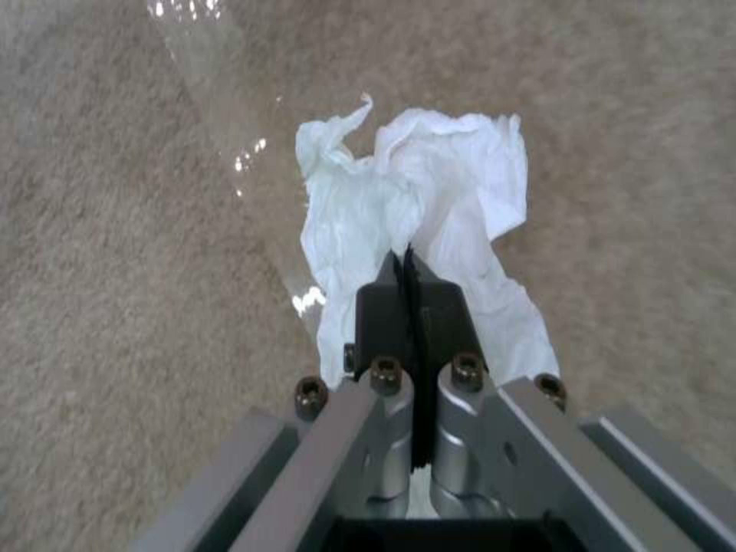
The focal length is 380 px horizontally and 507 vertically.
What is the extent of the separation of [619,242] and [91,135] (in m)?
0.28

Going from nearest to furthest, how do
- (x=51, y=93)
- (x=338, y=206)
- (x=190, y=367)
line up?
(x=338, y=206) < (x=190, y=367) < (x=51, y=93)

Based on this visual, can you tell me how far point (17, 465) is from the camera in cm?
17.0

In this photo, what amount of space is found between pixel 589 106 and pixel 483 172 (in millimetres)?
81

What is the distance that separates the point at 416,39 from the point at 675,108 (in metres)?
0.13

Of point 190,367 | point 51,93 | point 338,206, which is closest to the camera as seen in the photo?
point 338,206

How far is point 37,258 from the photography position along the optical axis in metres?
0.20

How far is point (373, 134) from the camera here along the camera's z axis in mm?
188

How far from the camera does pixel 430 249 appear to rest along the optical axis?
0.14 m

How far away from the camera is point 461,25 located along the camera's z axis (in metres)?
0.20

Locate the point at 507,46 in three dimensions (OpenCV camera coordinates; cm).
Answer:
(7.3, -9.1, 19.5)

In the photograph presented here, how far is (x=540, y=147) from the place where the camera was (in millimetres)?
183

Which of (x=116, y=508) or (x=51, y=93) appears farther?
(x=51, y=93)

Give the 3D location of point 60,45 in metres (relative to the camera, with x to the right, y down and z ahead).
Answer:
(-0.192, -0.107, 0.228)

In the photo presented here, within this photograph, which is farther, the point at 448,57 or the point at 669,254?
the point at 448,57

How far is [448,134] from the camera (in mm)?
149

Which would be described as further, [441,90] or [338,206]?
[441,90]

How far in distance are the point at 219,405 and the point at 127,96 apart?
0.493ft

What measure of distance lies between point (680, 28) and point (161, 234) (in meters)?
0.28

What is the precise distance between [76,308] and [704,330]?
0.961 feet

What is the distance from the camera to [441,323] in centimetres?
10.7

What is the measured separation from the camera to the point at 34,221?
0.20 meters

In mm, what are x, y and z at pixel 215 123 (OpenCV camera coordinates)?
(-86, -63, 204)
